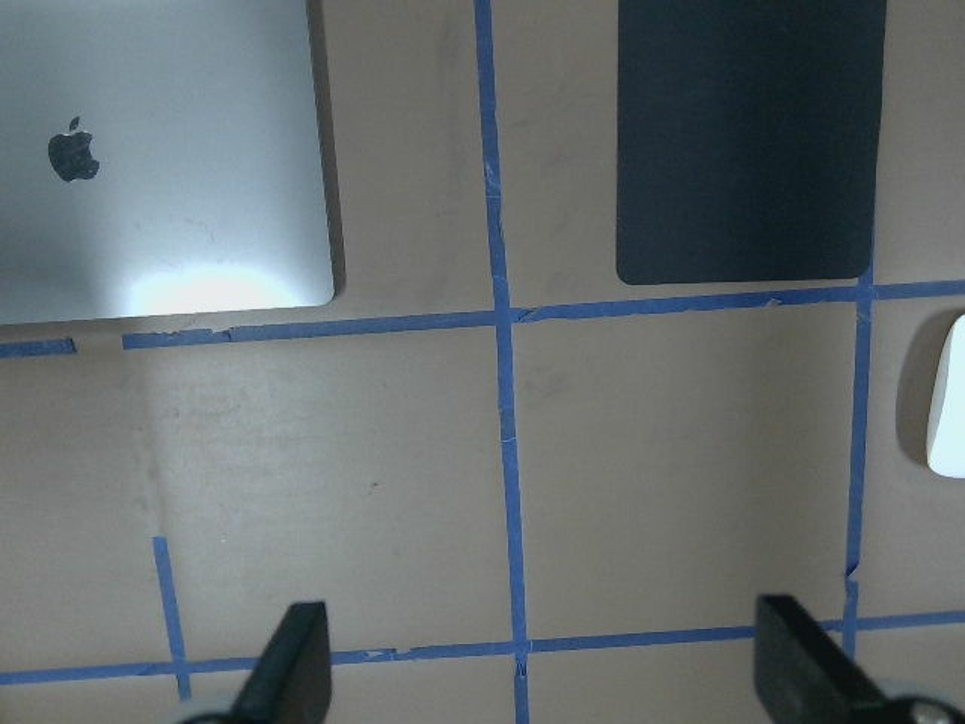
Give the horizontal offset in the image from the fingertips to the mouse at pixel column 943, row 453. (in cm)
With respect to the gripper tips, the lateral displacement of the mouse at pixel column 943, row 453 is 29.2 centimeters right.

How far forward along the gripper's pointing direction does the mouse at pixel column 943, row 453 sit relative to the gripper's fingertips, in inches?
The axial distance from the jaws to the mouse at pixel column 943, row 453 is 12.0 inches.

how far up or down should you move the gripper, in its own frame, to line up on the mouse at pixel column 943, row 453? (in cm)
The gripper's vertical error to the mouse at pixel column 943, row 453, expressed in its own frame, is 3.7 centimeters down.

